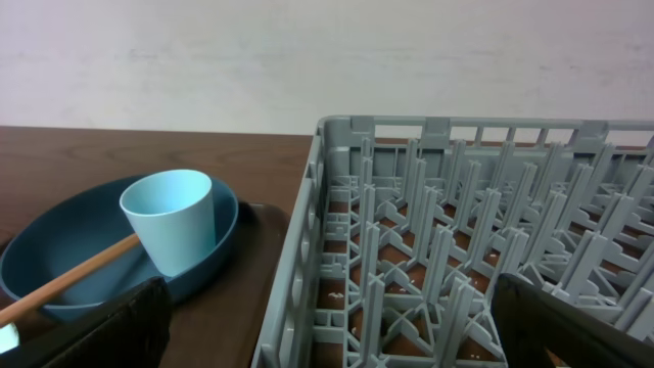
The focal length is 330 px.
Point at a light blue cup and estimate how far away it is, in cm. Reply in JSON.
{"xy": [167, 200], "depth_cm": 30.8}
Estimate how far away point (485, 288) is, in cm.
28.4
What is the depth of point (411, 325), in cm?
25.1
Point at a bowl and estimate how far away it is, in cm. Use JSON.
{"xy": [83, 225], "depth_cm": 34.3}
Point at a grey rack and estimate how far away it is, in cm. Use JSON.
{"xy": [403, 267], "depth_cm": 31.5}
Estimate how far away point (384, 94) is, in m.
0.57
